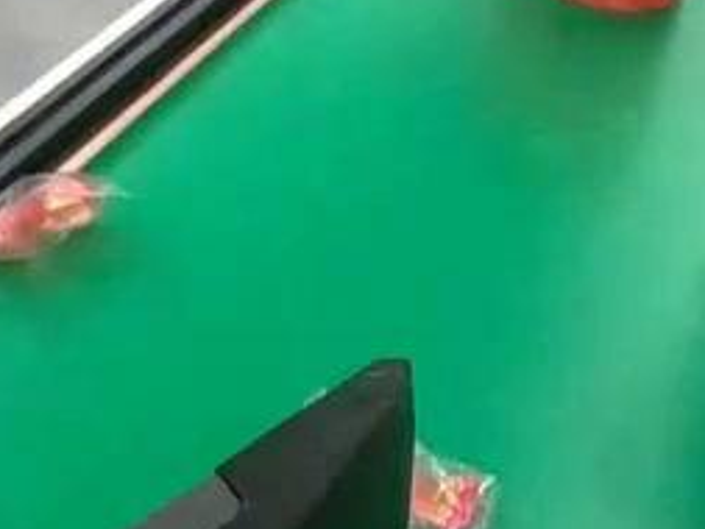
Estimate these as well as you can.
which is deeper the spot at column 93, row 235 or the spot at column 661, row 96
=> Farther: the spot at column 661, row 96
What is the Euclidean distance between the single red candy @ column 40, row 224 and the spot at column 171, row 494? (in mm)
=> About 126 mm.
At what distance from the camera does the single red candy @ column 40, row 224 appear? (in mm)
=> Maybe 386 mm.
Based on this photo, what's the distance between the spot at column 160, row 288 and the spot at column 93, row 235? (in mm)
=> Best guess: 40 mm.
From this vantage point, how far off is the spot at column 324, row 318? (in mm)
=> About 376 mm.
